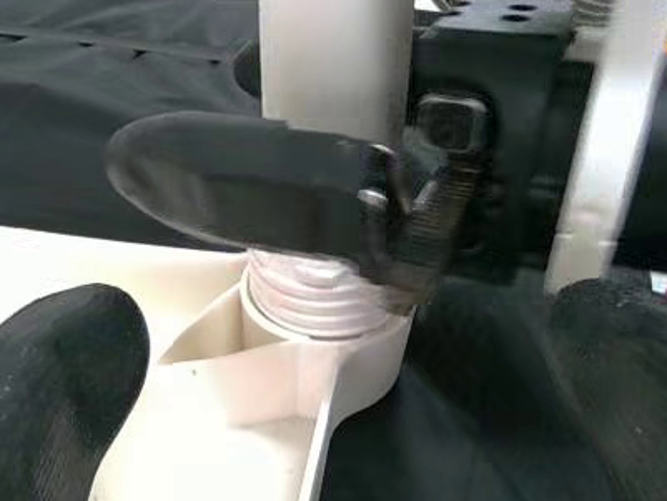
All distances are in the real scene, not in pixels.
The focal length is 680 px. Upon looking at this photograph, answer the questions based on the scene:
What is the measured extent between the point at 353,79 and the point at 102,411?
89 millimetres

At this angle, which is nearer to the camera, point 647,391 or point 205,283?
point 647,391

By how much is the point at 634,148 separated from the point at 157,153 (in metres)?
0.084

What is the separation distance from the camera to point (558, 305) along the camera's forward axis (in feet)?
0.327

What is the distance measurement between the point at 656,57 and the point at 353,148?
0.050 m

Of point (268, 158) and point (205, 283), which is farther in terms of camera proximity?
point (205, 283)

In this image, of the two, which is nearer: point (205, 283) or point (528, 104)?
point (528, 104)

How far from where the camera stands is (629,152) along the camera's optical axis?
116 mm

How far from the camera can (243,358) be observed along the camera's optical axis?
0.650 feet

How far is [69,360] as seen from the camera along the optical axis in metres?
0.074

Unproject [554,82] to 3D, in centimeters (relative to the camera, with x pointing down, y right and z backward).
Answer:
(-3.0, 4.0, -12.6)

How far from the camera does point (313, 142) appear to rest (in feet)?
0.392

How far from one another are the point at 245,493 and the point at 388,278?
9.9cm

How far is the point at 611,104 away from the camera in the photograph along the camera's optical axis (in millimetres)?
116

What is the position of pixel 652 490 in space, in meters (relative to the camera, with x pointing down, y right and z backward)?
(0.026, 0.035, -0.076)

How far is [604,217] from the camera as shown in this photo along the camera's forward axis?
0.119 m

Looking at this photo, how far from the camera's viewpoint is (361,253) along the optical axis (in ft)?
0.399

